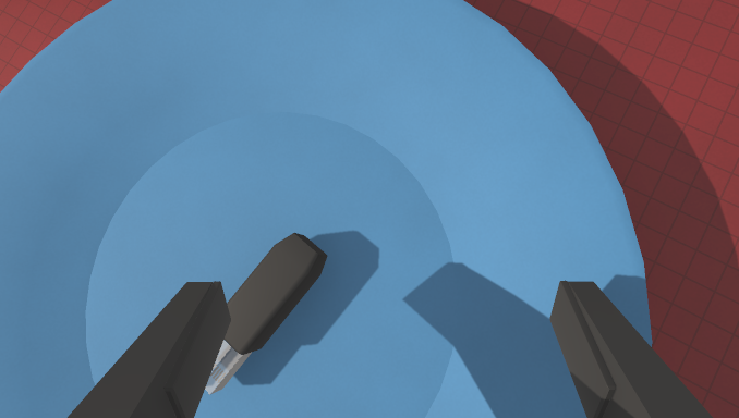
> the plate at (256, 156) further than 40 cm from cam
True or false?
False.
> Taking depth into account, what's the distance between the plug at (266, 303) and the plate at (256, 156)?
5.0 cm.
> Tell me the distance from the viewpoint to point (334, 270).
14.2 cm.
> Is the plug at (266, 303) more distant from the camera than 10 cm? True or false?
True.
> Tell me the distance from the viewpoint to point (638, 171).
13.2 cm.
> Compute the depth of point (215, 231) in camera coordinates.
15.2 cm.
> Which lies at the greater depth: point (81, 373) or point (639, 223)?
Point (81, 373).
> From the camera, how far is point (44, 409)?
14.8 cm.
